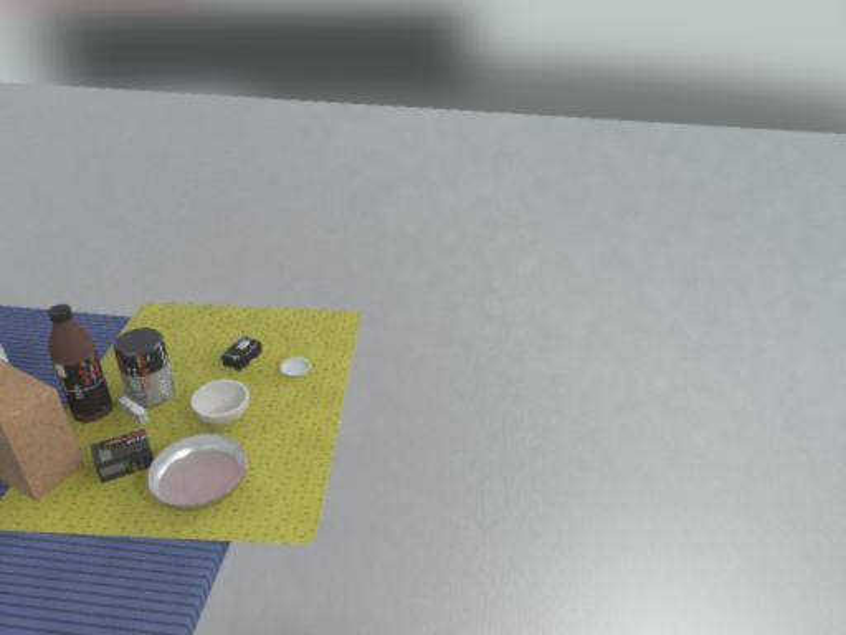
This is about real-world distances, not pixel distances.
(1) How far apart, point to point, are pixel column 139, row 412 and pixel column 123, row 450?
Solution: 10.1cm
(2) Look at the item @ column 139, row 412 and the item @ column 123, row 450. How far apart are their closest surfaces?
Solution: 5.5cm
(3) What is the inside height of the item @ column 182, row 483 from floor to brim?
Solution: 2.1cm
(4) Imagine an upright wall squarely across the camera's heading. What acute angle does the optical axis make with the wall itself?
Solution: 56 deg
